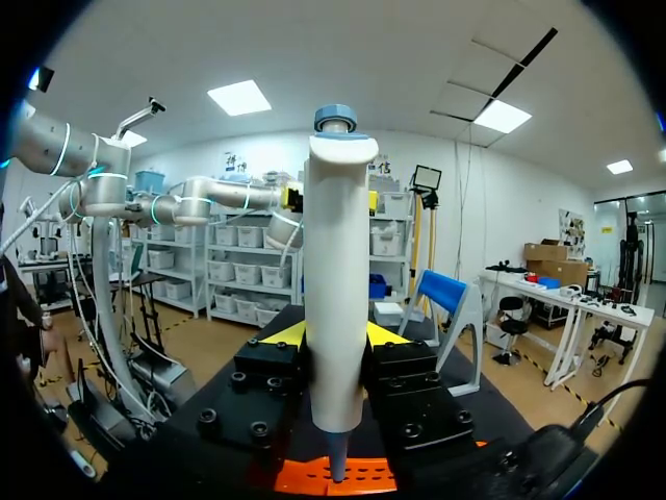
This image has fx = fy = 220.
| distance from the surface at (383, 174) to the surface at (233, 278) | 2.29m. |
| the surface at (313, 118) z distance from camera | 2.50m. |
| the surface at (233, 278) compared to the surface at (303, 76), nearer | The surface at (303, 76). |
